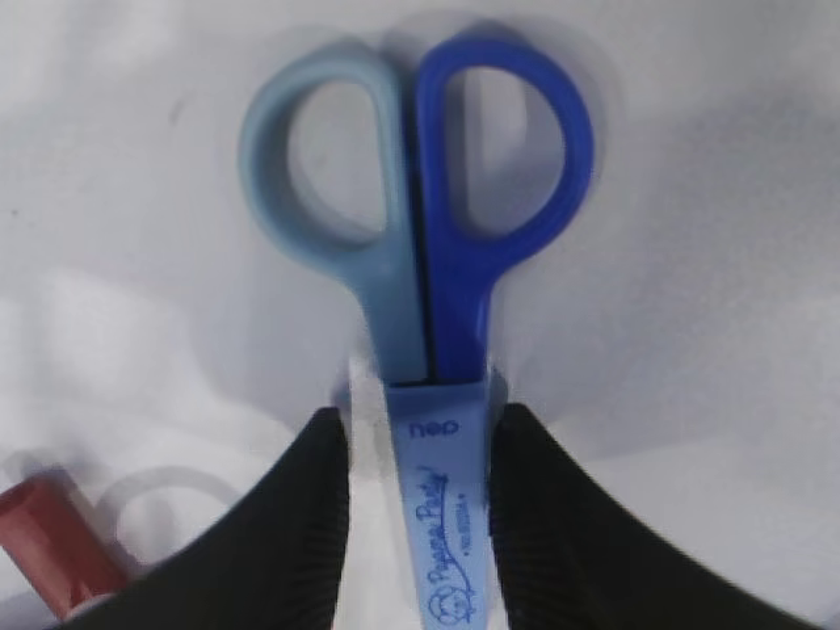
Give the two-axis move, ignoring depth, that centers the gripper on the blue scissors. right: 0.1 centimeters / up: 3.0 centimeters
